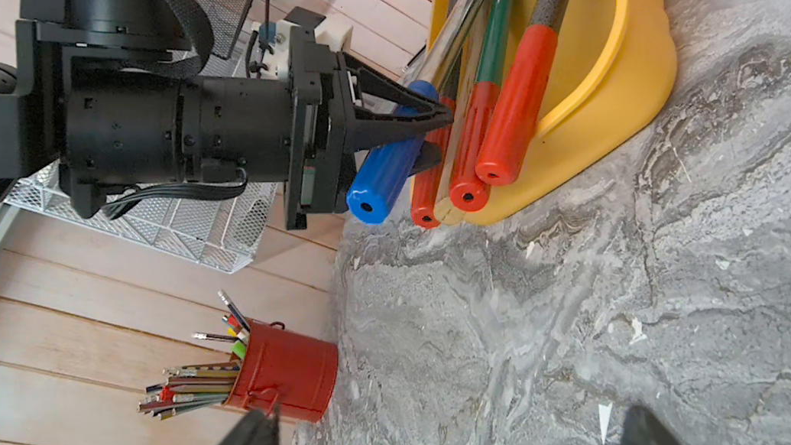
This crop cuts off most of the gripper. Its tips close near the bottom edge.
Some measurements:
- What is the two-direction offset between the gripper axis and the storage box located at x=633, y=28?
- 10.5 cm right and 1.2 cm up.
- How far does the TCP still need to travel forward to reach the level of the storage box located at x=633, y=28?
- 23.6 cm.
